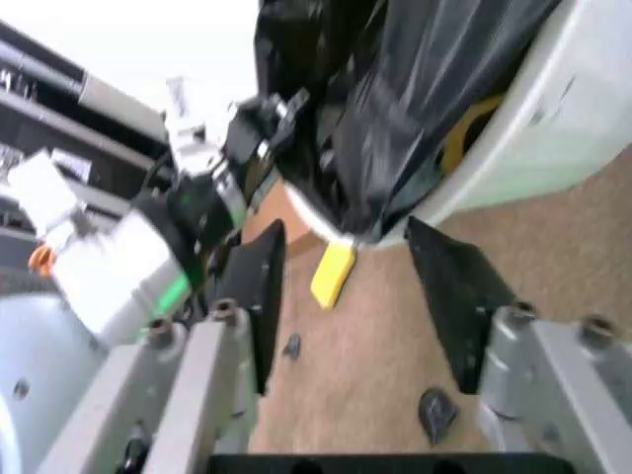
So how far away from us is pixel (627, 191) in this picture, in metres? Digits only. 0.401
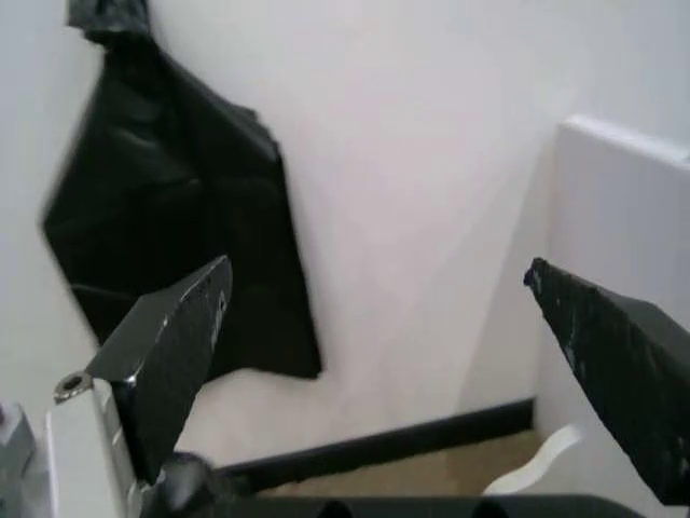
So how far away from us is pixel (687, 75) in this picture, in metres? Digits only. 0.425
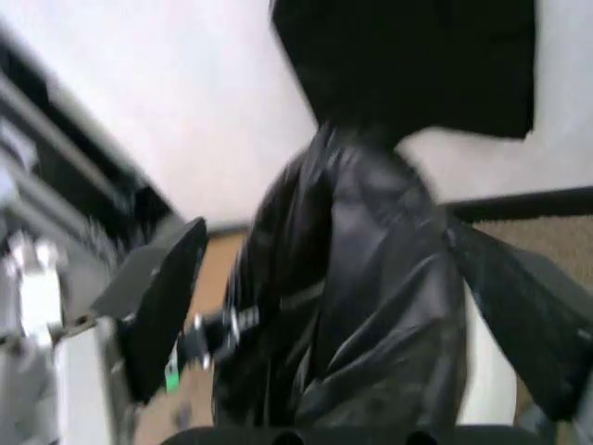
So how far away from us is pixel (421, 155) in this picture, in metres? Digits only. 0.552
